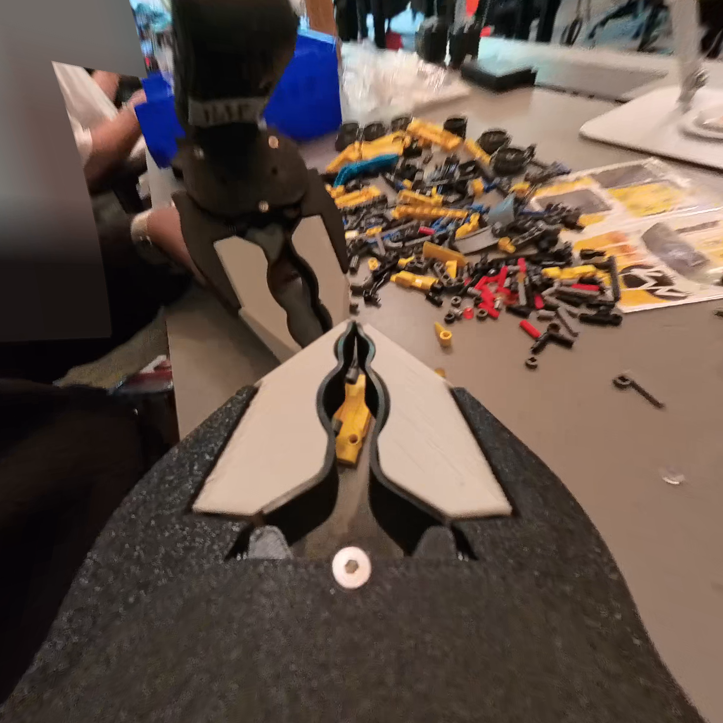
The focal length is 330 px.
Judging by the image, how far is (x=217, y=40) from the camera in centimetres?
12.1

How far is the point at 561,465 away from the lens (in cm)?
16.8

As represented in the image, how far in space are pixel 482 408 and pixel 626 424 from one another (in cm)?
13.8

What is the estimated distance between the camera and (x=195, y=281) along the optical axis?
1.069 feet

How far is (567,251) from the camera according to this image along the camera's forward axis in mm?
254

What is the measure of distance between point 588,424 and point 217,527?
18.8 cm

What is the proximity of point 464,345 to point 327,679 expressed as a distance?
0.203 m

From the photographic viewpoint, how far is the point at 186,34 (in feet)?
0.395

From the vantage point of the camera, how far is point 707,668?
119mm

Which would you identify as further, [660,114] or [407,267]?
[660,114]

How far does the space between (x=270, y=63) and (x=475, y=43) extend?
27.40 inches

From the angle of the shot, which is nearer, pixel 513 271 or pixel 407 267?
pixel 513 271

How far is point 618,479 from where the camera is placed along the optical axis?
16.0 centimetres

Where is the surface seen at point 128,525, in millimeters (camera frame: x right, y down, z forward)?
(-43, 30, 62)

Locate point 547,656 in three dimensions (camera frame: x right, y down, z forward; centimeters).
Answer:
(2.4, 3.8, 4.4)

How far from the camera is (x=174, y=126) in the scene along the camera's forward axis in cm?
44.2

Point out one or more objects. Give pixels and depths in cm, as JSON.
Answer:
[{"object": "instruction sheet", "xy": [649, 234], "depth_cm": 25.8}, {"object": "blue bin", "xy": [306, 88], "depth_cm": 46.6}, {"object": "yellow assembly", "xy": [351, 423], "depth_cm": 19.4}]

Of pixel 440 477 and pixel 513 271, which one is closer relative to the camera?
pixel 440 477
